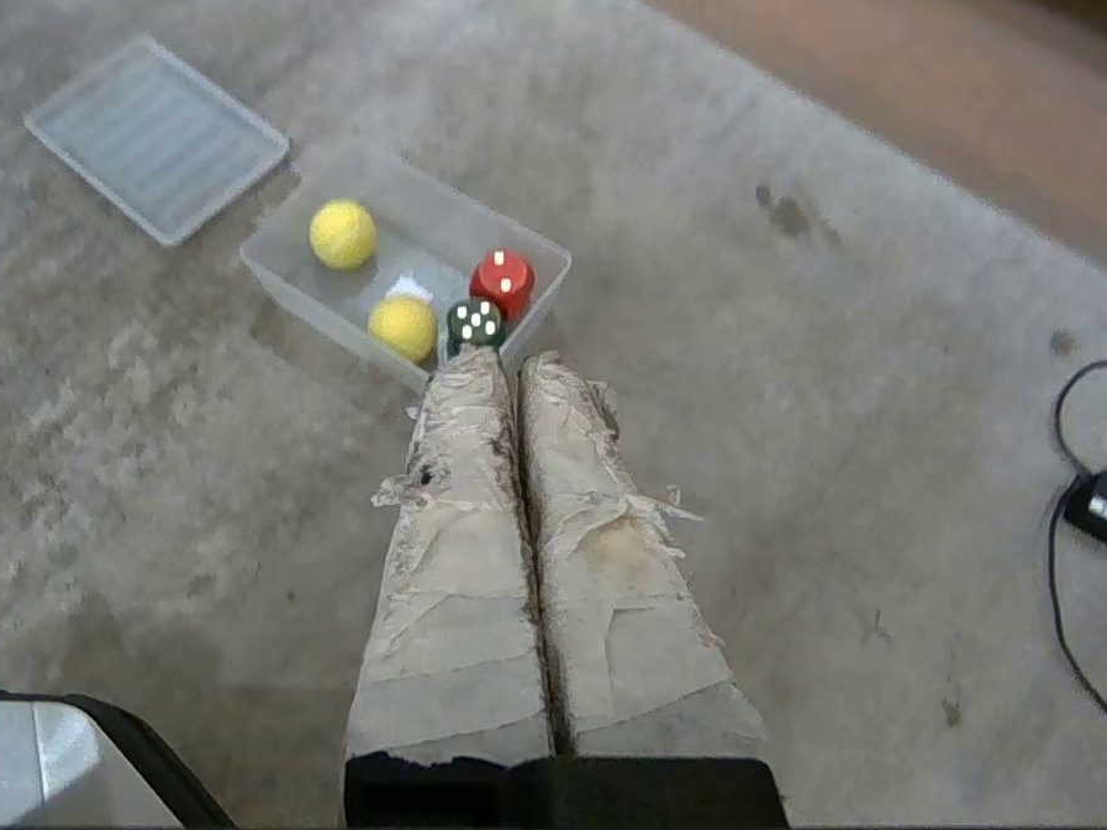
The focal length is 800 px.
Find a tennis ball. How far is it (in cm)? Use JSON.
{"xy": [343, 236], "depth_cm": 78.0}
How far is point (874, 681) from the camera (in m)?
0.652
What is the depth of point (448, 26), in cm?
97.0
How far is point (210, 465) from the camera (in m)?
0.747
